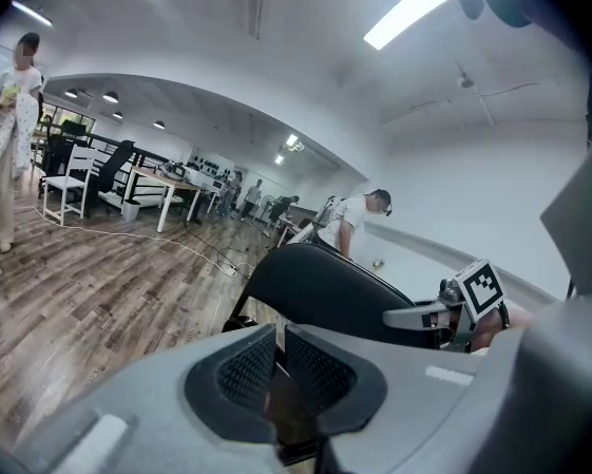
distance from camera to the point at (154, 266) ... 4.1 feet
distance from camera to the point at (355, 124) ... 7.9 feet
distance from camera to the point at (220, 263) ... 6.8 feet
distance from camera to the point at (286, 102) ... 6.8 feet
distance from camera to the point at (150, 201) ... 8.2 feet
